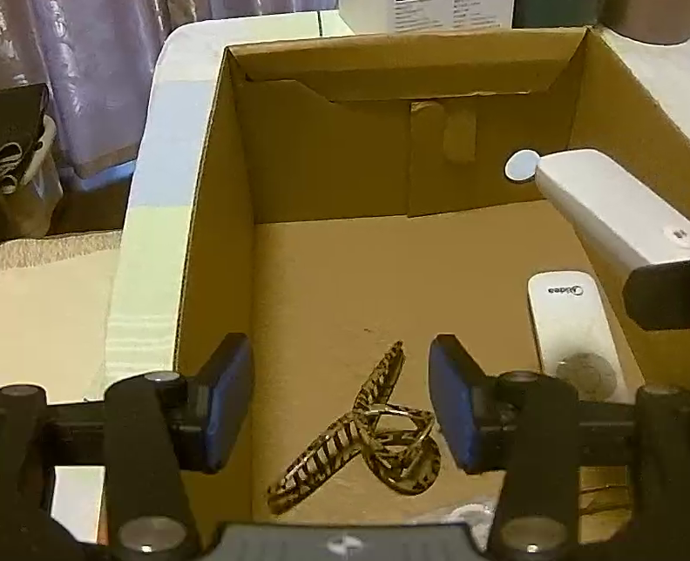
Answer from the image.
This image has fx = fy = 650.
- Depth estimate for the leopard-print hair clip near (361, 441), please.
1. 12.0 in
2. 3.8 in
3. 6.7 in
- 1.
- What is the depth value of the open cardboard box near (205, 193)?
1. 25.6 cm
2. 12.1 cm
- 1.
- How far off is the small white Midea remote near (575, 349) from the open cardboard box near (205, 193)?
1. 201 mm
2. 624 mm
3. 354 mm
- 1.
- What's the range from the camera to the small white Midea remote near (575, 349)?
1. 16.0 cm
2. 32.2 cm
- 2.
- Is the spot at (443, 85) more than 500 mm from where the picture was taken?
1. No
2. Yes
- 1.
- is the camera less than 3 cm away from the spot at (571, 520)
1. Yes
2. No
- 2.
